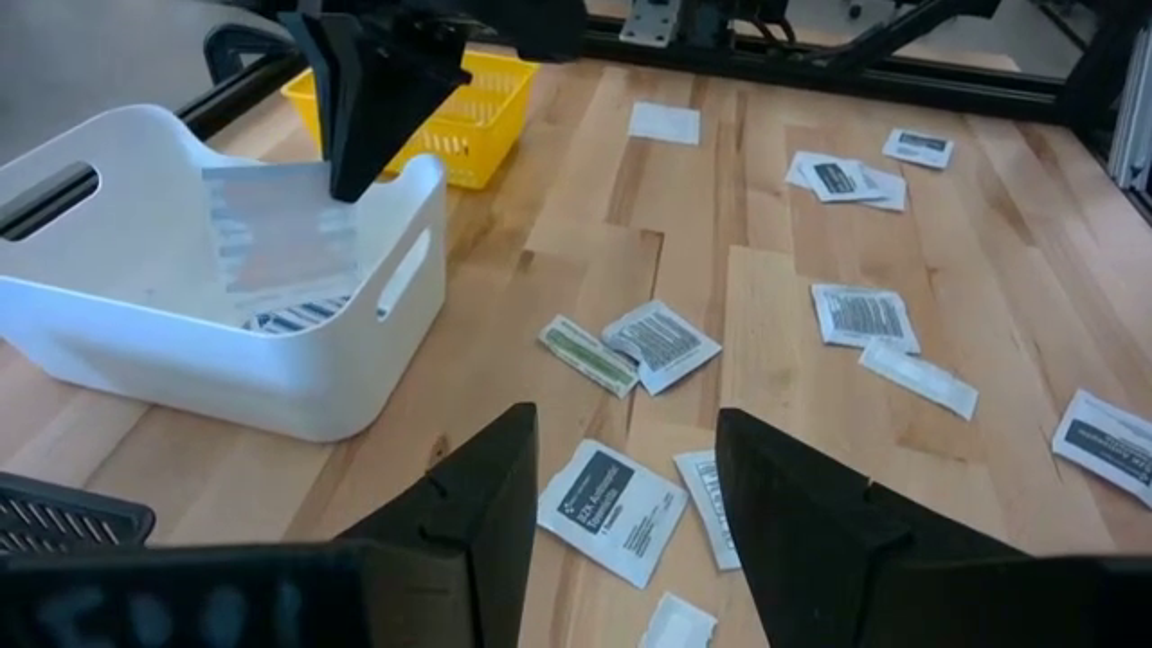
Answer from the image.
I'd like to know the width of the white packet at 609,506. (Unit: mm) Format: JSON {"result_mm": 56}
At what distance from the camera does the green strip appear? (Unit: mm) Format: JSON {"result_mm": 324}
How far is the white packet at 609,506 from where the picture was taken? (Unit: mm) Format: JSON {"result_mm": 254}
